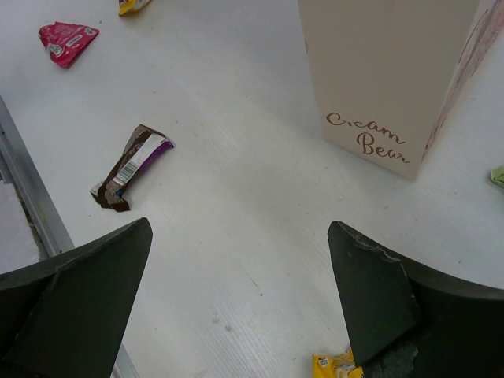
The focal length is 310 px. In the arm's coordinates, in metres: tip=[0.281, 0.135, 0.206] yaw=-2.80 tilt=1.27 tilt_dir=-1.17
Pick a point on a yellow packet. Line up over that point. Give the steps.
Yellow packet: at (327, 366)
Where the gripper would land: (281, 274)
Gap right in the picture ≈ 0.041 m
Gap up in the picture ≈ -0.081 m
Picture right, in the arm's axes = (cos(yaw), sin(yaw)) = (cos(-2.80), sin(-2.80)) = (-0.942, -0.335)
Picture up, in the arm's axes = (-sin(yaw), cos(yaw)) = (0.335, -0.942)
Move = gap right · picture right + gap up · picture up = 0.041 · (-0.942, -0.335) + (-0.081) · (0.335, -0.942) = (-0.066, 0.063) m
Goal = tip + move = (0.281, 0.135) + (-0.066, 0.063) = (0.215, 0.198) m
Length of the move = √((-0.066)² + 0.063²) = 0.091 m
Already lined up (within 0.02 m)? 0.091 ≥ 0.02, so no
